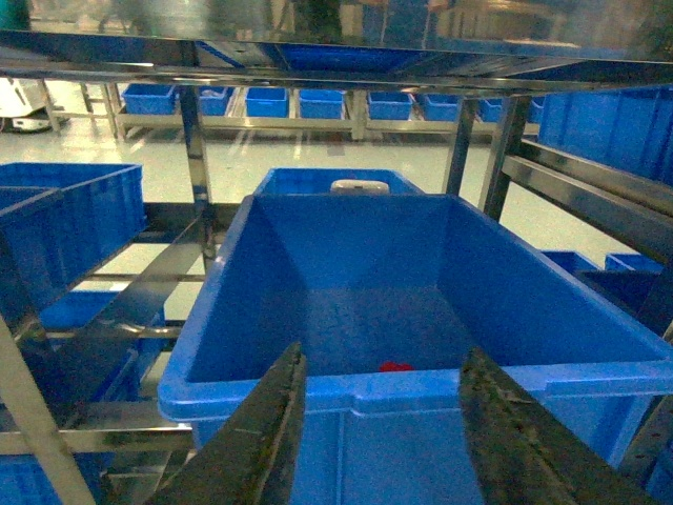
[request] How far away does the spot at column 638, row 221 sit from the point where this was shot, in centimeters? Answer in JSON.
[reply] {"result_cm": 61.4}
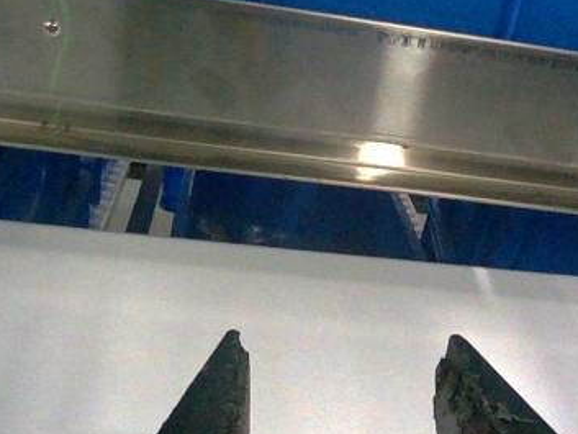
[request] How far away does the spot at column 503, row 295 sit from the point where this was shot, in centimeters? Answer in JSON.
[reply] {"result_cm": 47.4}
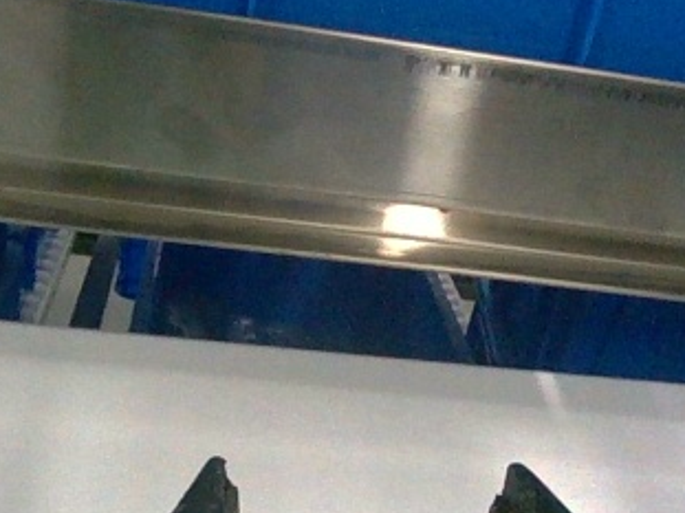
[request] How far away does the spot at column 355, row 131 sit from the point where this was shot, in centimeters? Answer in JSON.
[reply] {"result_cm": 35.9}
